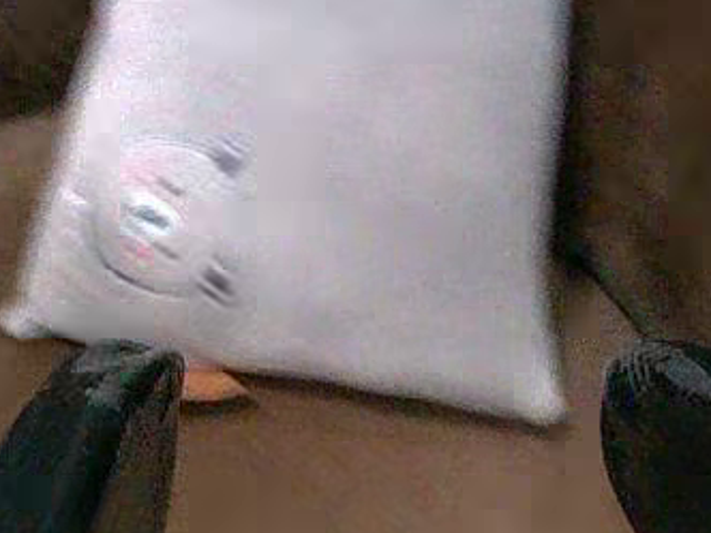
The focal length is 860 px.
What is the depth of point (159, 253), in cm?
40.9
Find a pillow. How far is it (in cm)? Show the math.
Position in the image: (305, 174)
Edges: (74, 91), (560, 106)
Size in pixels = √((560 - 74)² + (106 - 91)²) = 486 px
Actual size ≈ 23.4 cm
Distance = focal length · actual size / size in pixels = 860 · 23.4 / 486 = 41.4 cm
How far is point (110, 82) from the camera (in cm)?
41.5
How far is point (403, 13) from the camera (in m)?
0.382
